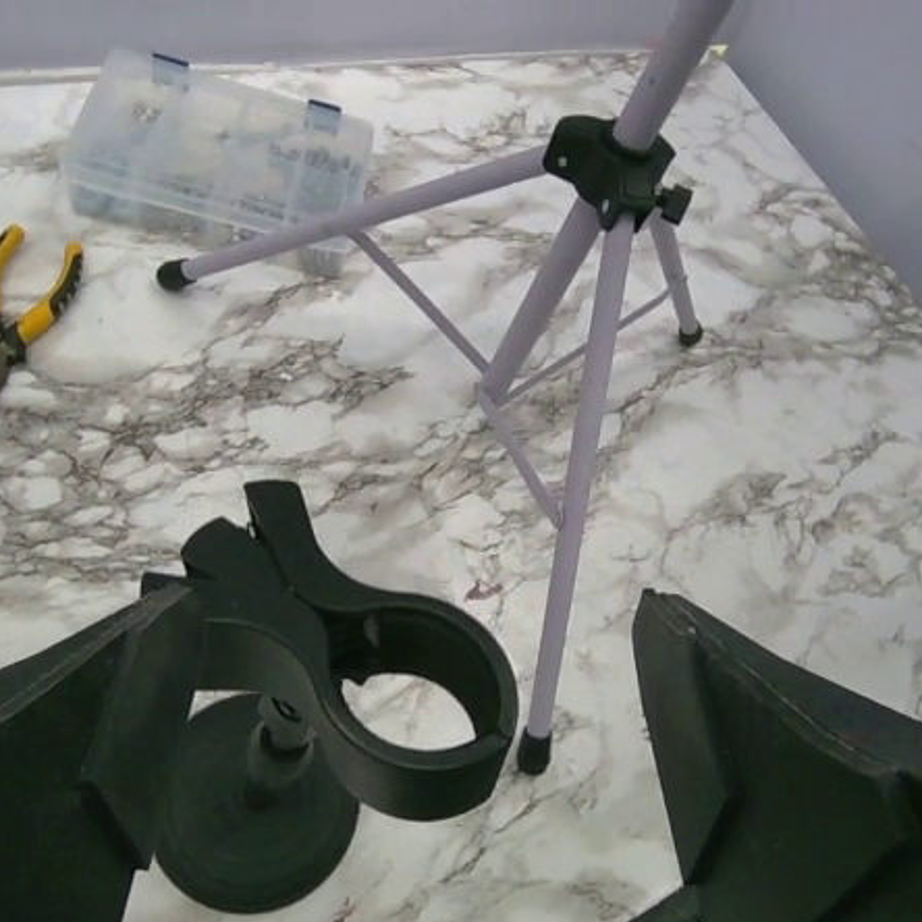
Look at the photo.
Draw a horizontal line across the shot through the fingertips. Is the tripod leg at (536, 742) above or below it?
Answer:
below
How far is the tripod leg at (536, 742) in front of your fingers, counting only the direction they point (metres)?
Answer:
about 0.114 m
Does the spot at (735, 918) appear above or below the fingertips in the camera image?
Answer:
below
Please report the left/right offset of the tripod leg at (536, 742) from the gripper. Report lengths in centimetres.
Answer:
right by 5.4 cm
